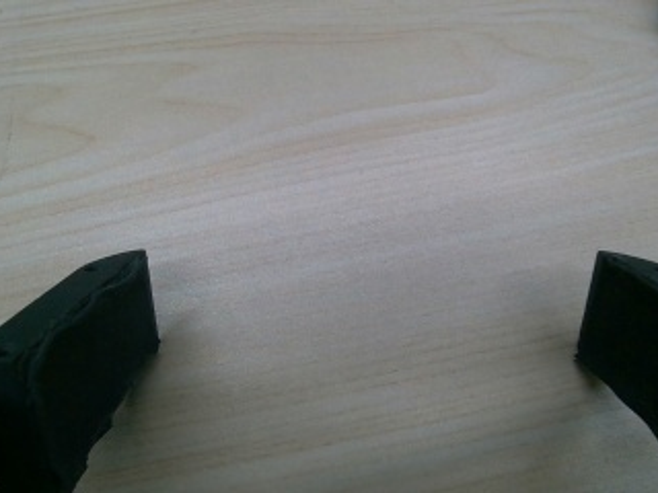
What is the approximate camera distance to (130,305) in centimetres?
7.8

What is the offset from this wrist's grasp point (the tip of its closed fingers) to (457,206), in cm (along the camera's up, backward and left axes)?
(1.8, 0.0, -2.4)

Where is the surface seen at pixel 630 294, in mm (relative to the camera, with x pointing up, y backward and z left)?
(-8, -72, -48)

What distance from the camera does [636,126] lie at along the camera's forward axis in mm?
124

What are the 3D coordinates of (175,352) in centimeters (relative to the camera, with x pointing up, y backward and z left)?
(-2.4, -9.9, 3.4)

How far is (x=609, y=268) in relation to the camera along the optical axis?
0.075m

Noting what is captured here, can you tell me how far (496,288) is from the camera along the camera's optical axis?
0.104 m

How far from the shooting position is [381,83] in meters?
0.133

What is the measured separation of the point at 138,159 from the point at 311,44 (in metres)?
0.064

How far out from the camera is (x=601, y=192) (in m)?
0.115

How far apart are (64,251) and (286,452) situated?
7.3 centimetres

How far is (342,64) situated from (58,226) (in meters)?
0.092

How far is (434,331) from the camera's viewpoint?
0.100 meters

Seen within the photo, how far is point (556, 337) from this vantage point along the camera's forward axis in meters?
0.099

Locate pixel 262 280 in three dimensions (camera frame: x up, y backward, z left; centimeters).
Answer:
(-0.8, -10.6, 1.6)

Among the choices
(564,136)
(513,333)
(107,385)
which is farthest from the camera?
(564,136)

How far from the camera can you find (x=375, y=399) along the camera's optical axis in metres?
0.094

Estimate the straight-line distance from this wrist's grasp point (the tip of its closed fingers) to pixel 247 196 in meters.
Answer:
0.037

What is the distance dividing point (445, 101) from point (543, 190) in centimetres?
3.8

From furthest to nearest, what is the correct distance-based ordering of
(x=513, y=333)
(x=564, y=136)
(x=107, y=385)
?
(x=564, y=136) → (x=513, y=333) → (x=107, y=385)

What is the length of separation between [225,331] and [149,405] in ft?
0.071

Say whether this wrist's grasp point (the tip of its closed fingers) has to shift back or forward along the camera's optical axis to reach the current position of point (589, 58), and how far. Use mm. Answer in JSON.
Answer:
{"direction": "forward", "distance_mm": 23}

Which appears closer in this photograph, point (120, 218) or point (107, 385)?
point (107, 385)

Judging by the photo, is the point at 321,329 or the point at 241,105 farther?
the point at 241,105

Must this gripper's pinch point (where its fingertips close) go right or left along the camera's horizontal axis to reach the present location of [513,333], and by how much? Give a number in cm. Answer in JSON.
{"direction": "right", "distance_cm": 3.2}

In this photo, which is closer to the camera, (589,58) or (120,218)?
(120,218)
